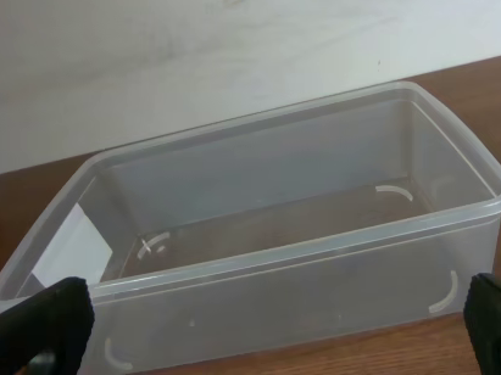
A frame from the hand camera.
How far does the container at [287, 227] sit to either side of the jaws (millimetres)? Roughly is fine.

Close to 5 mm to the right.

Along the viewing direction, how far away is the container (millimetres)? Roughly is fine.

Approximately 378 mm.

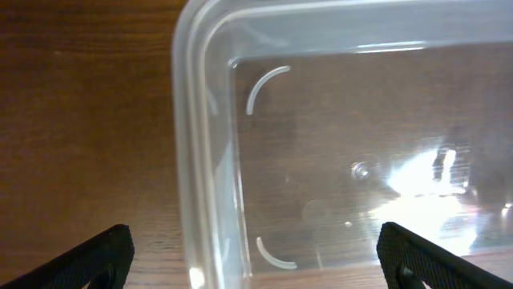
How far does the container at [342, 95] sit to either side of the jaws (millimetres)? Roughly is fine.

Close to 57 mm to the right.

Along the viewing direction, how far away is the container (millimetres)? Roughly is fine.

Approximately 171 mm.

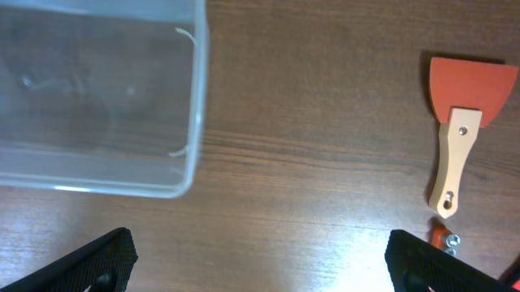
How far does the wooden handle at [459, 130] sit to either side of the jaws (millimetres)? Roughly is fine.

Close to 231 mm to the right.

Along the viewing direction, how far away is the container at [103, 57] (millimetres)? Roughly is fine.

Approximately 306 mm.

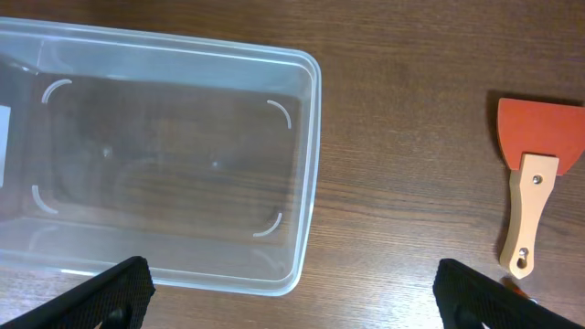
How far does the wooden handle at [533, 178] sit to either side of the jaws (millimetres)? Roughly is fine.

Close to 247 mm to the right.

Along the viewing direction, how far away is the wooden handle (millimetres)? Roughly is fine.

Approximately 300 mm.

